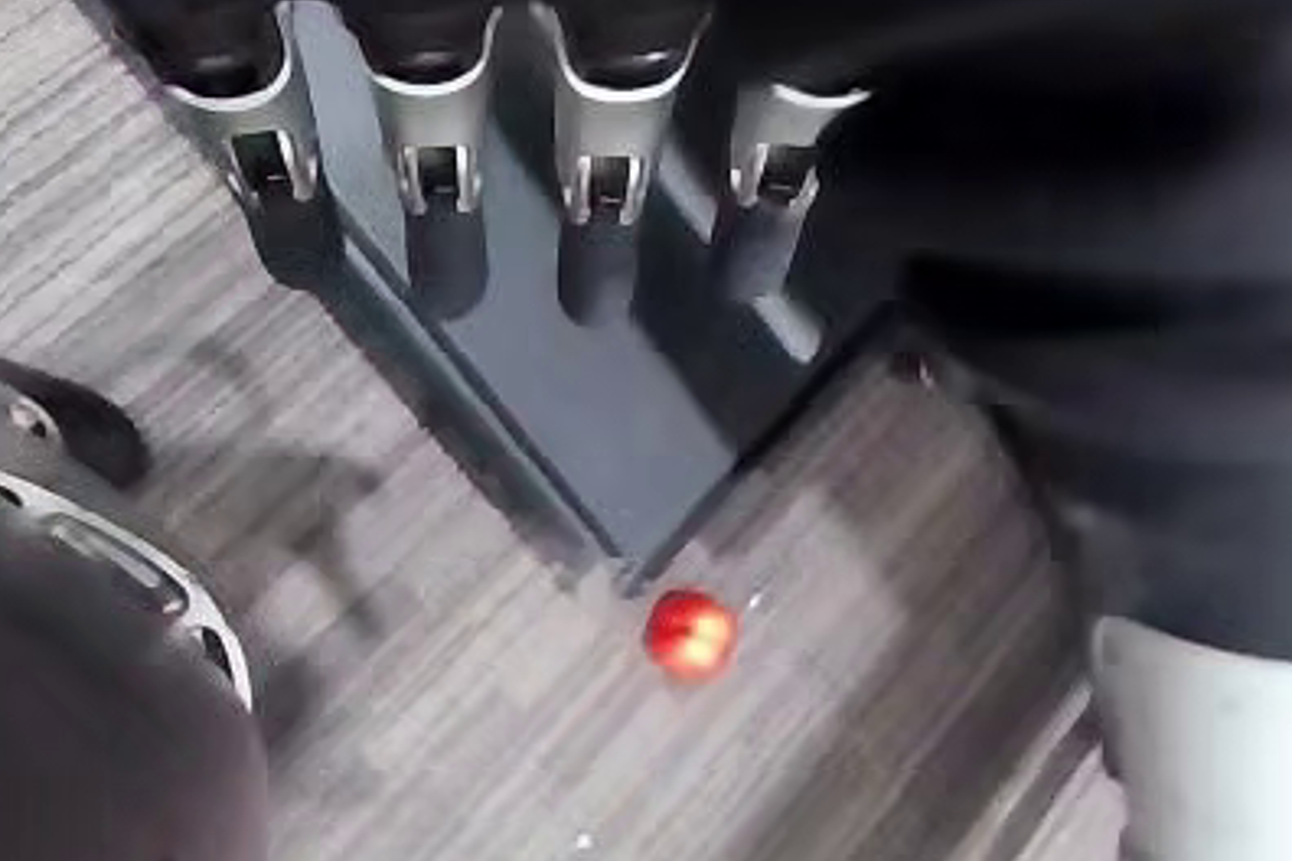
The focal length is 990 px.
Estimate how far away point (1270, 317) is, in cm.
6.4
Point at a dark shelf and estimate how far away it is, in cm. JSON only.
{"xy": [595, 432], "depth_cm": 51.5}
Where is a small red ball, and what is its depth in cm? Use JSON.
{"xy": [693, 634], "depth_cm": 65.6}
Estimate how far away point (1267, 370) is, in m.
0.07
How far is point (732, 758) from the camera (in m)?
0.73
